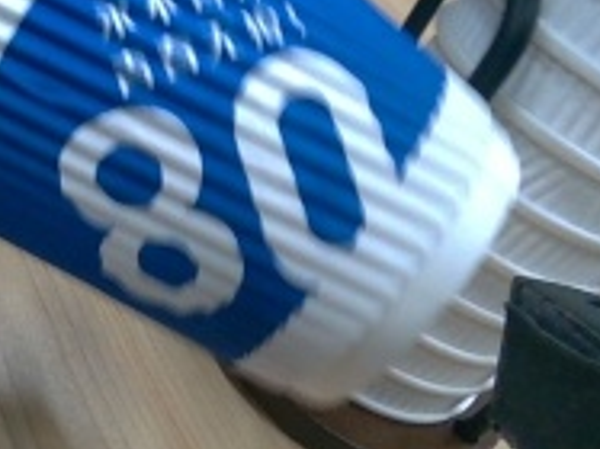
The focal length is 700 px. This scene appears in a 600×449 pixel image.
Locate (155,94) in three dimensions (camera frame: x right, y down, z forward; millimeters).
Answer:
(-19, -17, 89)

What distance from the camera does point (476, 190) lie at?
10.1cm

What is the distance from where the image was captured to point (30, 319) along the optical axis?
18.4 cm

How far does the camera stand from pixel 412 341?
104mm

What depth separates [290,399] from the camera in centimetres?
19.7

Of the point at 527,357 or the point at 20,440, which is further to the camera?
the point at 20,440

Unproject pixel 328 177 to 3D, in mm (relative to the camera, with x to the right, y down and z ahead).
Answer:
(3, -6, 95)

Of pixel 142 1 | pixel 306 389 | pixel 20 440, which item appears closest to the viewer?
pixel 142 1

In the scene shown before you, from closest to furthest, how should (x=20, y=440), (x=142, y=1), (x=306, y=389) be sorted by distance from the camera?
(x=142, y=1)
(x=306, y=389)
(x=20, y=440)

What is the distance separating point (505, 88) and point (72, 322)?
125mm

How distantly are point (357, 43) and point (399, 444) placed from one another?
0.140 m

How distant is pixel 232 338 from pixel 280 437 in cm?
10.5

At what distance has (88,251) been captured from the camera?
99mm

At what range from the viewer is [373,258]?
98mm

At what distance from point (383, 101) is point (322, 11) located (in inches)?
0.57

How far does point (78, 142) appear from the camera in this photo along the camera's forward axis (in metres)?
0.090

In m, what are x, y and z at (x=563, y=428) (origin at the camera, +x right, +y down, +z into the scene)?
(0.030, 0.024, 0.087)

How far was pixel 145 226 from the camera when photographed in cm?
9.5

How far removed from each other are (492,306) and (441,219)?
3.60 inches

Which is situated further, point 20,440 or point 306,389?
point 20,440

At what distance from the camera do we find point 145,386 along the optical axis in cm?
18.8
